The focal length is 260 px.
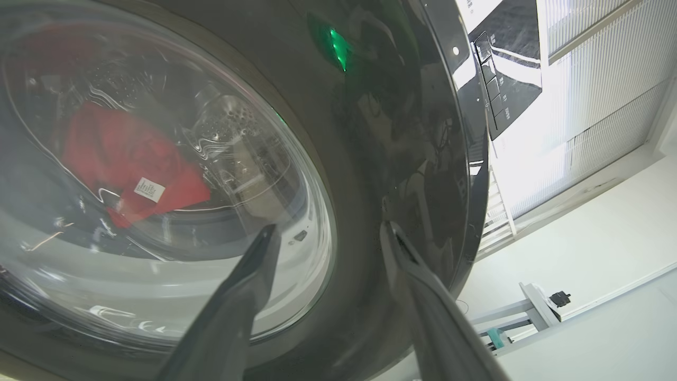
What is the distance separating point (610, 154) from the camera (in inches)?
66.95

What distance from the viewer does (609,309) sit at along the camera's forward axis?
0.958 m

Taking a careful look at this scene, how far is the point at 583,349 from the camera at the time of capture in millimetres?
951

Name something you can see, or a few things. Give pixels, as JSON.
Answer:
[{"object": "red clothes", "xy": [132, 159]}]

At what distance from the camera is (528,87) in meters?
0.281

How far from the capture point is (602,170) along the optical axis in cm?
182.1

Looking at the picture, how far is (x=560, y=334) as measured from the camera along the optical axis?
1.013 m

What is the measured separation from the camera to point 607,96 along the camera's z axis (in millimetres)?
1335
